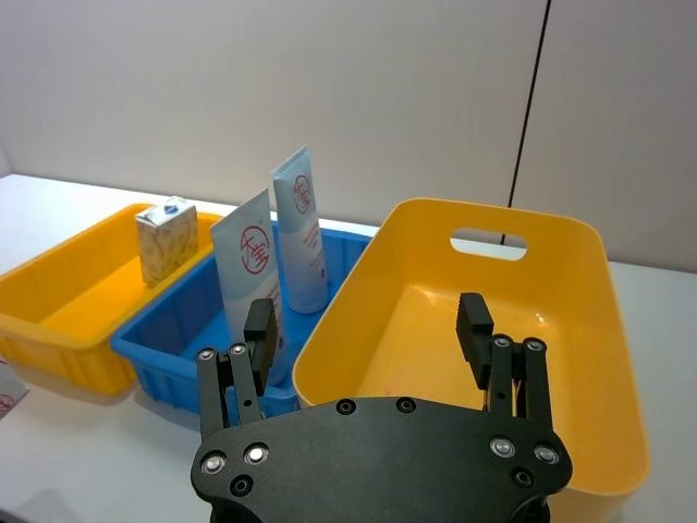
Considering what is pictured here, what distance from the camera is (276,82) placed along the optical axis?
0.592 metres

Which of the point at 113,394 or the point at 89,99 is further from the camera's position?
the point at 89,99

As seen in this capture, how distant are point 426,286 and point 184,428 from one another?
0.963ft

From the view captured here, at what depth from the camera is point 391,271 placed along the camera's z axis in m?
0.465

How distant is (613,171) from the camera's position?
51.8cm

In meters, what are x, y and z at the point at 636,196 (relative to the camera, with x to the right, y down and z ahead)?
(0.355, -0.078, 0.525)

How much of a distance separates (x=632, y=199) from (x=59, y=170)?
958 millimetres

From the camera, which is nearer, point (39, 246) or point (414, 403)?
point (414, 403)

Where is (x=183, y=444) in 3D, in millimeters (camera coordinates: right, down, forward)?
(-136, 151, 347)

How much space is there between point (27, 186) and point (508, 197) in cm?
83.3

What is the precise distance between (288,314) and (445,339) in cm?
17.1

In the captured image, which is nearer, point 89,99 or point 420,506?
point 420,506

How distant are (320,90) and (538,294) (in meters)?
0.380

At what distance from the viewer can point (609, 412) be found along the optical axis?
25.9cm

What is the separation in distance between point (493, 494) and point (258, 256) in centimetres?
25.9

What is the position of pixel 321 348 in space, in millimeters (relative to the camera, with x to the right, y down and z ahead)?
(-20, 62, 300)

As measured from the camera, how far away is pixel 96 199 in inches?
29.20

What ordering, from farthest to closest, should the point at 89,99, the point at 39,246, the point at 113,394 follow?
the point at 89,99 → the point at 39,246 → the point at 113,394

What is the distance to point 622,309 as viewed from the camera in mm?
482

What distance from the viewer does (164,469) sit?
330 millimetres

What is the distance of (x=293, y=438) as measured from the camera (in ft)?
0.350

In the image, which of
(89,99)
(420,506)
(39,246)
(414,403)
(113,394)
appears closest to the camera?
(420,506)

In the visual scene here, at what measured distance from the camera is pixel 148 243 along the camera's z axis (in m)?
0.469
